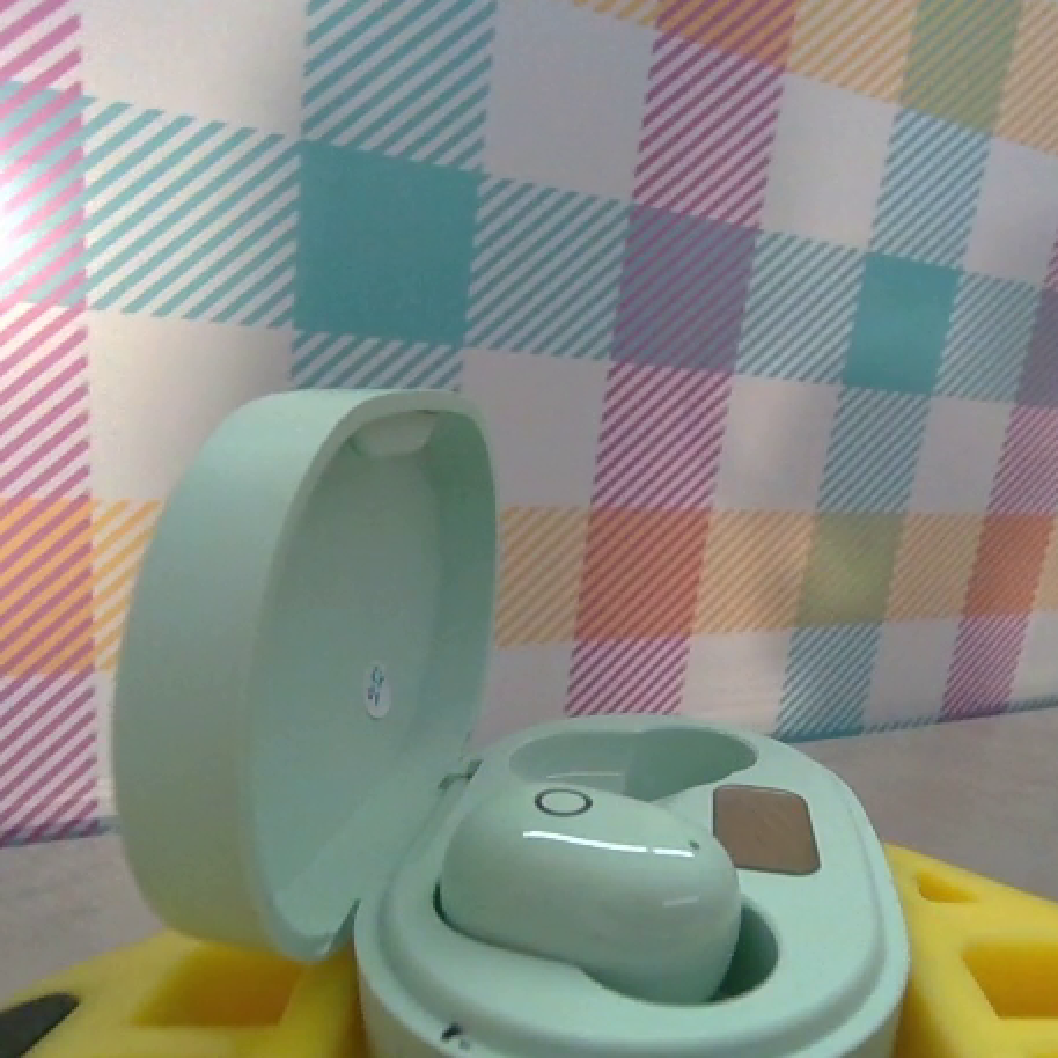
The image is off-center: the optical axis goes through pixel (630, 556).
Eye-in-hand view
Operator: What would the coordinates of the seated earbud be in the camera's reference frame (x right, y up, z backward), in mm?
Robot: -3, -21, -58
